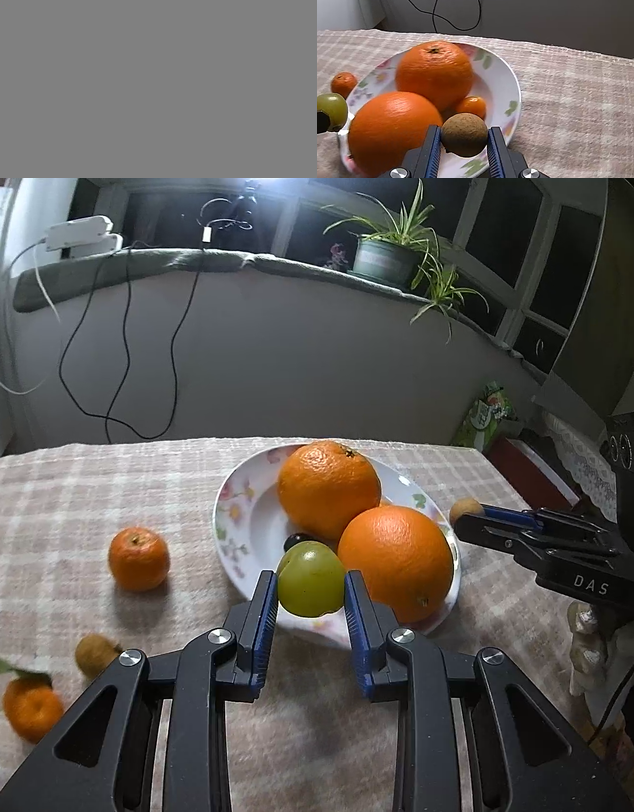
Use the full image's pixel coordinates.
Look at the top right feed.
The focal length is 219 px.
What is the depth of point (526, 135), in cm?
18.4
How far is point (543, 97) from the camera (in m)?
0.211
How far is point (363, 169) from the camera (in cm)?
13.0
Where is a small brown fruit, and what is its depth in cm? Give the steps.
Pixel: (464, 134)
Edge pixels: (440, 135), (487, 135)
Apparent size = 487 - 440 = 47 px
Real size ≈ 2.5 cm
Distance from the camera = focal length * real size / apparent size = 219 * 2.5 / 47 = 11.6 cm
